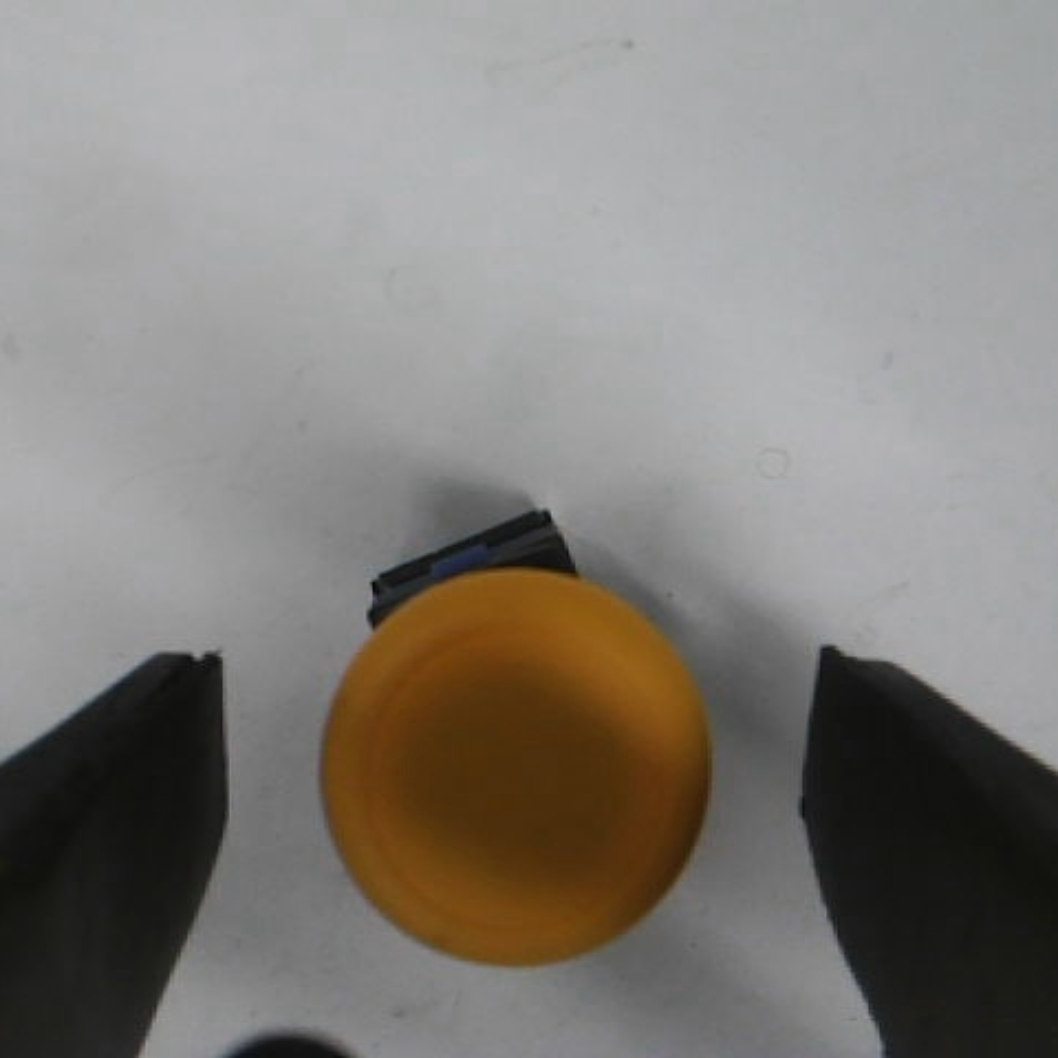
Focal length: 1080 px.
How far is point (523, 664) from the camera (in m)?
0.104
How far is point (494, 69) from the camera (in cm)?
18.1
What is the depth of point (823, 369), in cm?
18.3
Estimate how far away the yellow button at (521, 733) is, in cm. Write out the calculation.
Physical size ≈ 3.8 cm
Edge pixels: (477, 960), (554, 573)
Size in pixels = sqrt((554 - 477)^2 + (960 - 573)^2) = 395 px
Distance = focal length * physical size / size in pixels = 1080 * 3.8 / 395 = 10.4 cm
